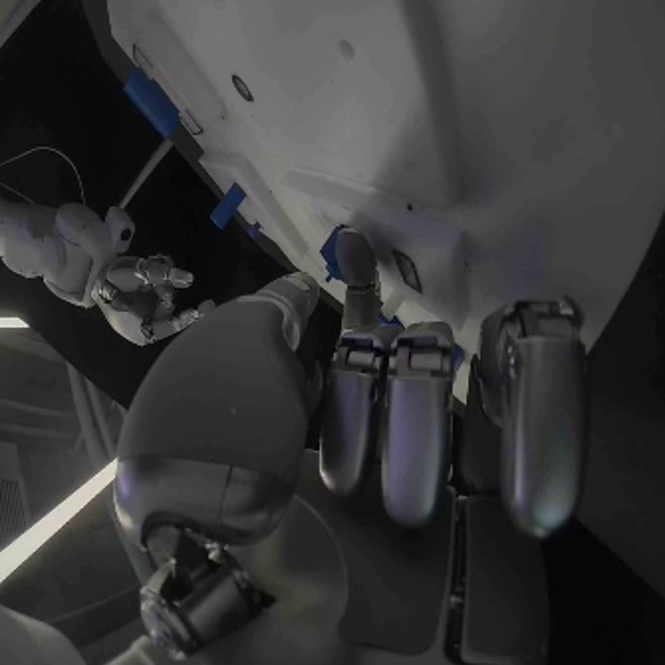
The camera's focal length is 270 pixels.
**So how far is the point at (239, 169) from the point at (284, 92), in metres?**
0.138 m.

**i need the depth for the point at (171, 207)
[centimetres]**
103.6 cm.

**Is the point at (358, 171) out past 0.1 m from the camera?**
No.

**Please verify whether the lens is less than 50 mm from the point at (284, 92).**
No.

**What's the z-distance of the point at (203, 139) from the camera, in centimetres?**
23.8 cm.

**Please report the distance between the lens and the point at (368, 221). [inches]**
4.4 in.

